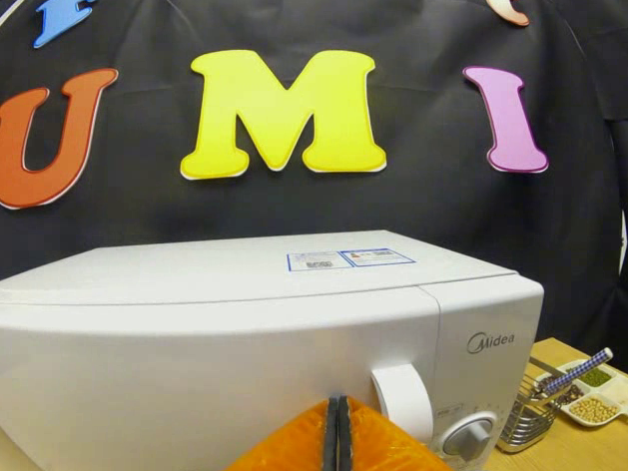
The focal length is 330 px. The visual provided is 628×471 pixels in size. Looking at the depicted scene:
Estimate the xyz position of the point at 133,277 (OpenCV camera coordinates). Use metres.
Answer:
(-0.120, 0.028, 0.185)

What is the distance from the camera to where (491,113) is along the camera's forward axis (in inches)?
20.97

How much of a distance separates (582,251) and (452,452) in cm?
64.5

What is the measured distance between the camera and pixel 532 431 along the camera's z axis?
215 millimetres

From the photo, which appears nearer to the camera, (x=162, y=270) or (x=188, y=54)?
(x=162, y=270)

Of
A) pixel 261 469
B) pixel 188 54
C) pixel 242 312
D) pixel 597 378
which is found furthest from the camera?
pixel 188 54

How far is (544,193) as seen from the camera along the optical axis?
541 mm

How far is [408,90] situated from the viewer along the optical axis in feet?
1.724

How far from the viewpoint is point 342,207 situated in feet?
1.667

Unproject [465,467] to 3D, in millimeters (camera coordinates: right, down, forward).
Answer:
(106, 189, 152)

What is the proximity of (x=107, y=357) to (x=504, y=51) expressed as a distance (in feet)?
2.958

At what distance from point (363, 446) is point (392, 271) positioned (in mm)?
112

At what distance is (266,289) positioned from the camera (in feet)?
0.498

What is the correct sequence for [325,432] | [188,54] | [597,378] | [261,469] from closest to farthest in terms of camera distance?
[261,469] → [325,432] → [597,378] → [188,54]

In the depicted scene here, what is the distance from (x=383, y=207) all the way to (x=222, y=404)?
1.464ft

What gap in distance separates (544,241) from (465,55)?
49.4 centimetres

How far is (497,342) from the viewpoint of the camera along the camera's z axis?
135 millimetres

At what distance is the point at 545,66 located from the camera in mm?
533

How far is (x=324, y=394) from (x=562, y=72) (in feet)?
3.042

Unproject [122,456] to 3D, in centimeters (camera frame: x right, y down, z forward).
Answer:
(-11.7, 13.7, 11.5)

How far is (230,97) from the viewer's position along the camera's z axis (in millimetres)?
482

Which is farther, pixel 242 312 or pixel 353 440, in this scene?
pixel 242 312

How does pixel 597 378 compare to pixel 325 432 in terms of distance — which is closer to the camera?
pixel 325 432
